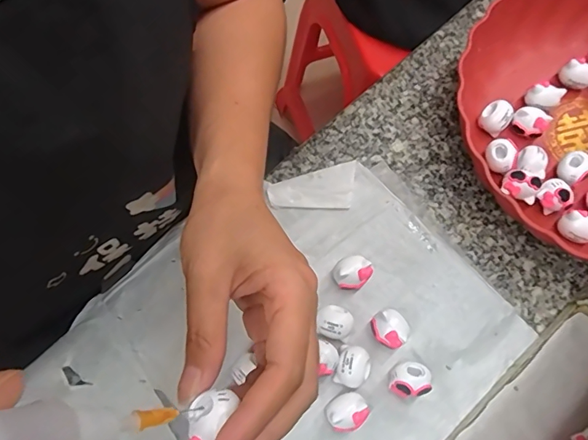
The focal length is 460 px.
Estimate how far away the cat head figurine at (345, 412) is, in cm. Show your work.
Edge pixels: (325, 412), (370, 412)
True span: about 2.8 cm
Span in pixels = 370 - 325 = 45 px
Depth = focal length * true span / span in pixels = 460 * 2.8 / 45 = 28.6 cm
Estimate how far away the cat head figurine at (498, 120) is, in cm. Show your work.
Edge pixels: (509, 102), (484, 130)
True span: about 2.9 cm
Span in pixels = sqrt((509 - 484)^2 + (130 - 102)^2) = 38 px
Depth = focal length * true span / span in pixels = 460 * 2.9 / 38 = 35.1 cm
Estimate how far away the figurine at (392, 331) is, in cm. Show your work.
Edge pixels: (375, 314), (404, 343)
True span: about 2.7 cm
Span in pixels = sqrt((404 - 375)^2 + (343 - 314)^2) = 41 px
Depth = focal length * true span / span in pixels = 460 * 2.7 / 41 = 30.3 cm
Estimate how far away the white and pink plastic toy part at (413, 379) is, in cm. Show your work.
Edge pixels: (388, 379), (431, 379)
True span: about 2.8 cm
Span in pixels = 431 - 388 = 43 px
Depth = focal length * true span / span in pixels = 460 * 2.8 / 43 = 30.0 cm
